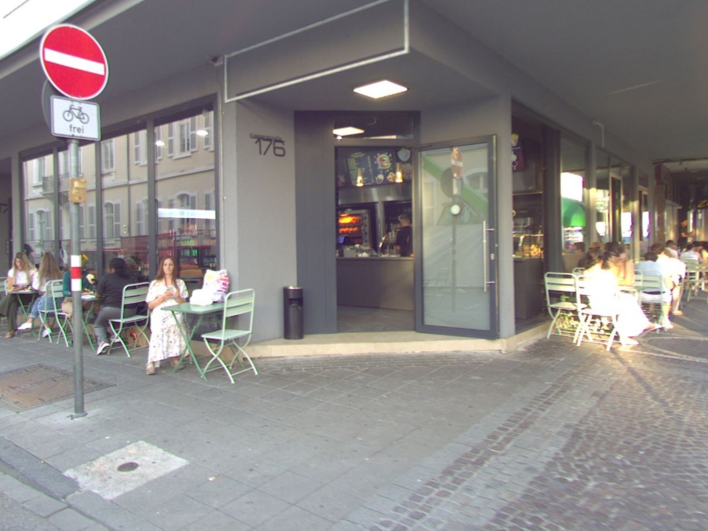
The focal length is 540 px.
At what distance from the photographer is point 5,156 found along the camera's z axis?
31.7 feet

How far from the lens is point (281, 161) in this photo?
6498mm

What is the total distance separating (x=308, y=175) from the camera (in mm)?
6790

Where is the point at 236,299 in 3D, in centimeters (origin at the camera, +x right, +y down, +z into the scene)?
(-116, 33, 527)

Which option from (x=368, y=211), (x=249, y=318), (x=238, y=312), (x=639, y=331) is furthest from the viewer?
(x=368, y=211)

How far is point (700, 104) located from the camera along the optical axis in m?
9.49

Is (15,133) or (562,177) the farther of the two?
(15,133)

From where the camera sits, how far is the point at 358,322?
307 inches

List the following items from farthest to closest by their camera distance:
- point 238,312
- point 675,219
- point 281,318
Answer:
point 675,219 → point 281,318 → point 238,312

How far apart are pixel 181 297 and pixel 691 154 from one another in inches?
577

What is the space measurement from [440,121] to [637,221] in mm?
8888

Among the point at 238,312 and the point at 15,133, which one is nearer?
the point at 238,312

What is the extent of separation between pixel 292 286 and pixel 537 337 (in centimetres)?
335

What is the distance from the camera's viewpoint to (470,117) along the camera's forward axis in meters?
6.63

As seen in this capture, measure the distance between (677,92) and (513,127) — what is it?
12.0 ft

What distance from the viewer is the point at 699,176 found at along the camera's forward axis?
1977 cm

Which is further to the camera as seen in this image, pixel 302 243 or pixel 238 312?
pixel 302 243

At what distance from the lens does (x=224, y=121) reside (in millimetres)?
6071

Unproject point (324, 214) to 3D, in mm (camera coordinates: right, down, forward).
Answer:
(-375, -627, 6829)

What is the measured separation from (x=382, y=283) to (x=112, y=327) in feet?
15.1

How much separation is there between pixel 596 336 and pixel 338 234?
3.67 metres

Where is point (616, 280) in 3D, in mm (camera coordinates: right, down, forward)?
(3095, 168, 6835)

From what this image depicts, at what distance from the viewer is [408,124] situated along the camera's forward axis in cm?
814
